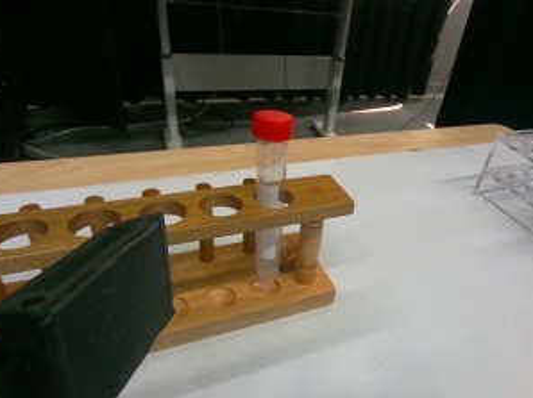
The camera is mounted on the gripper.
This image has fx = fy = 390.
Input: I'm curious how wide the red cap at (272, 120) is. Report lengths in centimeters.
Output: 2.0 centimeters
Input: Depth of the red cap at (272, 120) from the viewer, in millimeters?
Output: 193 millimeters
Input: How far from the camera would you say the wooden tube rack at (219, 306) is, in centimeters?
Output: 24.3 centimeters
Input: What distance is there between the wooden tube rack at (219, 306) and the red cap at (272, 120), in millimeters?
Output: 122 millimeters
